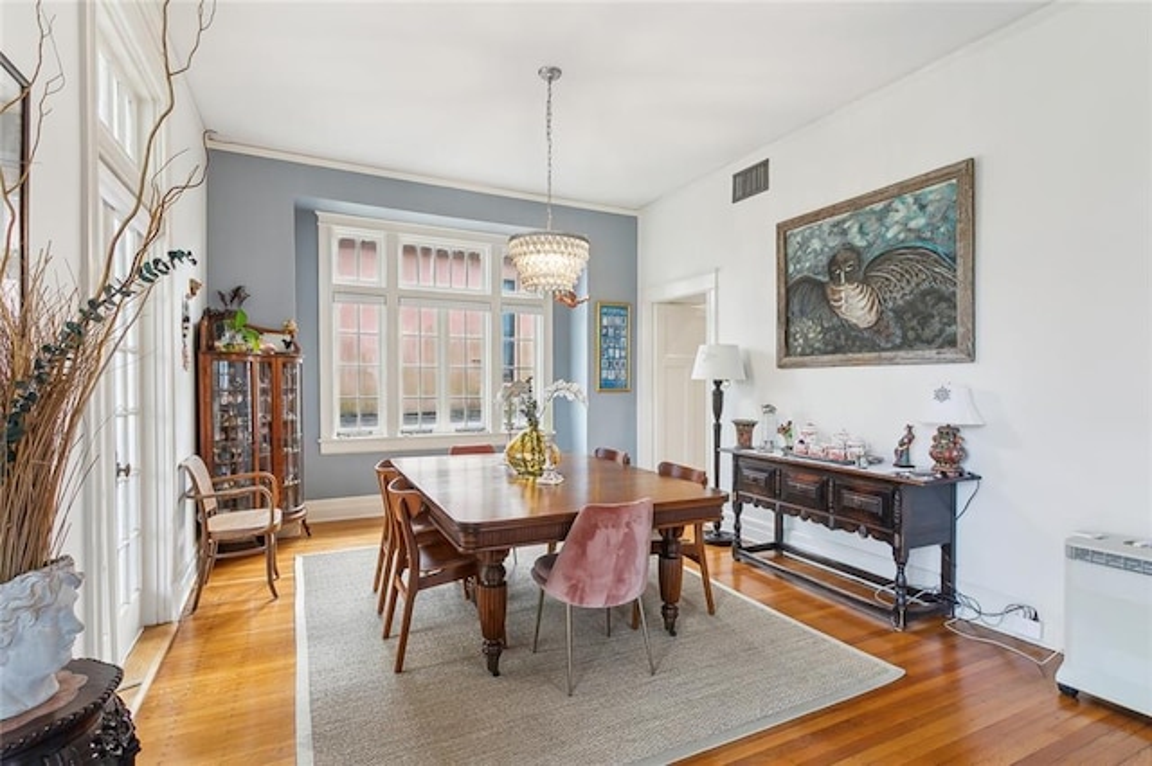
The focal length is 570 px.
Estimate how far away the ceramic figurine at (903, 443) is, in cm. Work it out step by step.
Endpoints: (907, 424), (902, 468)
True span ≈ 26.0 cm
Span in pixels = √((907 − 902)² + (468 − 424)²) = 44 px
Distance from the camera = focal length × true span ÷ span in pixels = 570 × 26.0 ÷ 44 = 336.8 cm
